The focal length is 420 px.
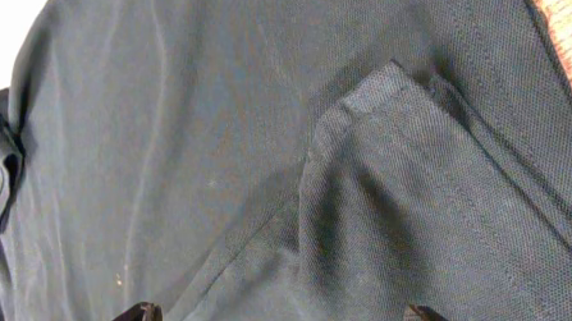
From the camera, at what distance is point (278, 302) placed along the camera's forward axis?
0.680 feet

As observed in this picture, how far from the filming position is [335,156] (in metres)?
0.18

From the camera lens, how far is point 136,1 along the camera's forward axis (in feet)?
0.80

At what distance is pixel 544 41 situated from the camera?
127mm

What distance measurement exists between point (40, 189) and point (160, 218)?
0.17 m

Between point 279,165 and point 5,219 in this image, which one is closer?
point 279,165

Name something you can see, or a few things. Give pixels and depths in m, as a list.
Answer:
- cloth (262, 134): 0.199 m
- folded-in sleeve (389, 96): 0.159 m

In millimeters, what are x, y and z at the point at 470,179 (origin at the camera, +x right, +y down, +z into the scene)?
(64, 7, 145)

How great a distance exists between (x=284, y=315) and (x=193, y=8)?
0.536 feet

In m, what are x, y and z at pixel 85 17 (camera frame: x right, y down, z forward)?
(-0.134, -0.096, 0.277)

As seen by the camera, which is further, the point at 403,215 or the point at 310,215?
the point at 310,215

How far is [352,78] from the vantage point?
16.7 centimetres

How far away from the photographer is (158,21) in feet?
0.77

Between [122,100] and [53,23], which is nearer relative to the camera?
[122,100]

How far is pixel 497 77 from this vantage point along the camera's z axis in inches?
5.35

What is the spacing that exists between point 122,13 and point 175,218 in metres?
0.13

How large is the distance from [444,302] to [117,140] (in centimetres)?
22.0

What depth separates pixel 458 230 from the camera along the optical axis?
15.0cm
